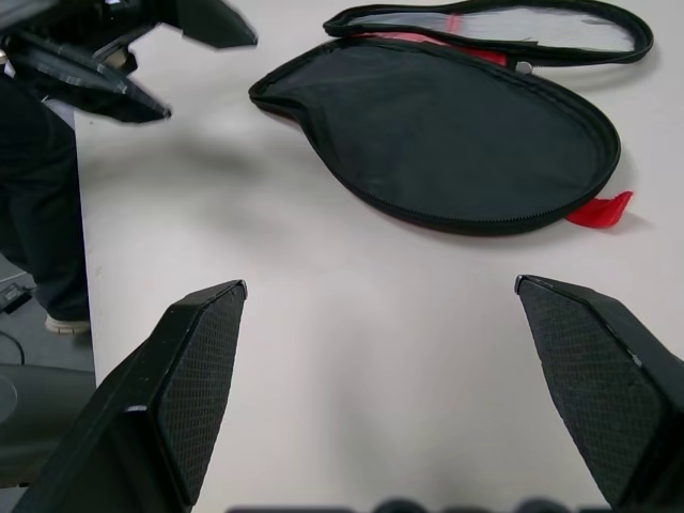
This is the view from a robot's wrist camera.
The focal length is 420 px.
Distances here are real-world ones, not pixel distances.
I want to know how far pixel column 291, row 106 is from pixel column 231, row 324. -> 25.8 centimetres.
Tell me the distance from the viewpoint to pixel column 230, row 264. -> 23.6 centimetres.
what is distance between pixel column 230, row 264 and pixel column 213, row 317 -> 16.0 centimetres.
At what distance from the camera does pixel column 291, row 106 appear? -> 31.6 centimetres.
